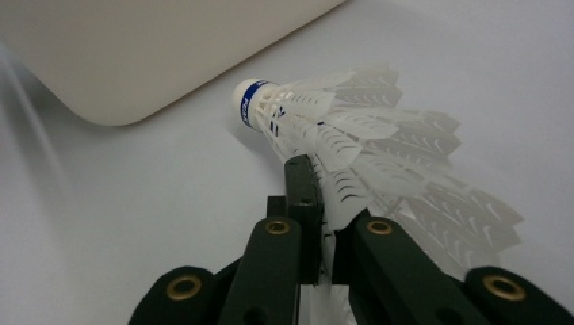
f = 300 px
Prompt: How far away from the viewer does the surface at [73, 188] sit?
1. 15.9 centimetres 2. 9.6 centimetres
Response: 1. 15.9 centimetres

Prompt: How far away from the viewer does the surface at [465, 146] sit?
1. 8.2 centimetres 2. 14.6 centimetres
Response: 2. 14.6 centimetres

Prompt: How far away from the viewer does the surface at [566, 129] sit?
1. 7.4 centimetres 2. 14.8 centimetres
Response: 2. 14.8 centimetres

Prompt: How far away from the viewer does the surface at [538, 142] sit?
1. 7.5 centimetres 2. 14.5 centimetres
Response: 2. 14.5 centimetres

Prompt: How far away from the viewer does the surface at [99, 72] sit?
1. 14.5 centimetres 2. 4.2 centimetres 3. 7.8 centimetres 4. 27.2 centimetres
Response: 1. 14.5 centimetres

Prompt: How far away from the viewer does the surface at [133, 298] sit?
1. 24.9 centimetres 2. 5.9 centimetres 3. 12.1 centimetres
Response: 3. 12.1 centimetres

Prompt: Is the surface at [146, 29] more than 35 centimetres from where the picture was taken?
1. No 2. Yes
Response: 1. No

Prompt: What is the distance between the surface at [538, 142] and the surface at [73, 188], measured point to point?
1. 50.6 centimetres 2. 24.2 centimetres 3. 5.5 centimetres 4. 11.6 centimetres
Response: 2. 24.2 centimetres

